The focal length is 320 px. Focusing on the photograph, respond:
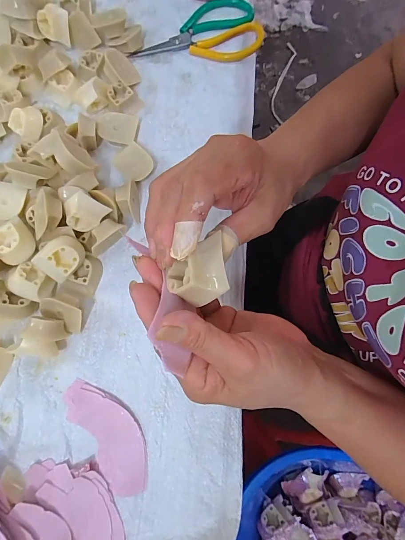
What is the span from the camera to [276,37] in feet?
4.250

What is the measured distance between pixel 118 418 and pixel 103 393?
0.102 ft

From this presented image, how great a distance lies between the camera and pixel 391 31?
51.35 inches

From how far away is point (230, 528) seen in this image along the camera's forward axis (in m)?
0.306

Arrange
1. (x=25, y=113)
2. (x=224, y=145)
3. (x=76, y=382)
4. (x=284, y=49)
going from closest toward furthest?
(x=224, y=145) → (x=76, y=382) → (x=25, y=113) → (x=284, y=49)

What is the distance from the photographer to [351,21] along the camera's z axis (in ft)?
4.341

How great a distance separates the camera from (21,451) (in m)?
0.339

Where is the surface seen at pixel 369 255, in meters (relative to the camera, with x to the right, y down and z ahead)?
(0.128, -0.011, 0.243)

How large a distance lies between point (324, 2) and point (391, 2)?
0.280 m

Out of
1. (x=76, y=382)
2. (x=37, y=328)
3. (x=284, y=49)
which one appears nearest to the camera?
(x=37, y=328)

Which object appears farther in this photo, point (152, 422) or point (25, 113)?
point (25, 113)

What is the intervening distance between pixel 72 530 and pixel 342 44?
1.694 m

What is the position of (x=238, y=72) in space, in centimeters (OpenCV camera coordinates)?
(5.1, -27.7, 44.4)

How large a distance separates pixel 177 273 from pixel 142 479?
25.4cm

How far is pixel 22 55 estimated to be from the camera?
1.285ft

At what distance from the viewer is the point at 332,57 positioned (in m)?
1.277

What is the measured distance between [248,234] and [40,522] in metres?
0.351

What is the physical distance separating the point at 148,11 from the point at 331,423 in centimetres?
57.2

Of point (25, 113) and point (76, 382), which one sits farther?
point (25, 113)

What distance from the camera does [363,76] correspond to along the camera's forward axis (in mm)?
298

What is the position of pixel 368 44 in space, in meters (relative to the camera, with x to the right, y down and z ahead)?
(0.681, -0.925, 1.297)

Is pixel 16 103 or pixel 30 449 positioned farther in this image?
pixel 16 103

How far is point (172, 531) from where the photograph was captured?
31.9 cm
